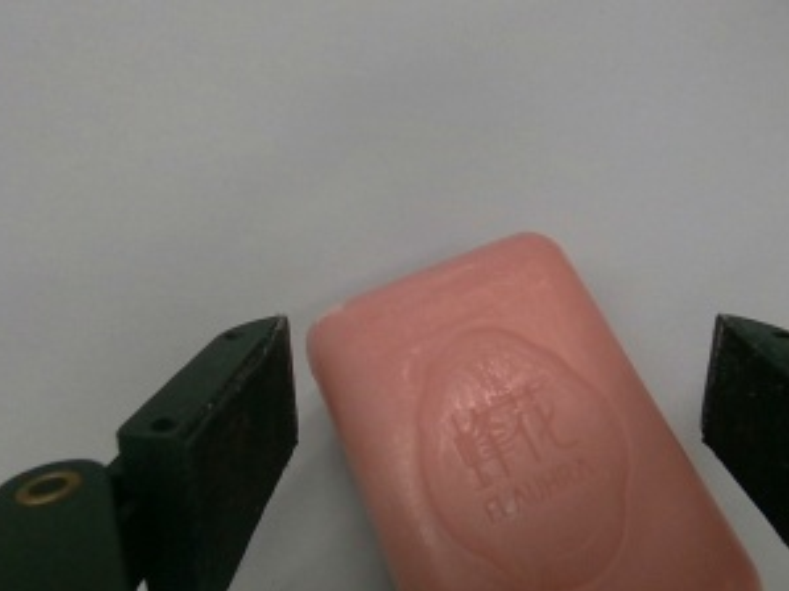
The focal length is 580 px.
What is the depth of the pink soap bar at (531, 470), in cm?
9.3
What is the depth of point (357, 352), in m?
0.099
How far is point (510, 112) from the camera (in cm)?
15.5
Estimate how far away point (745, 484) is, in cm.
8.6
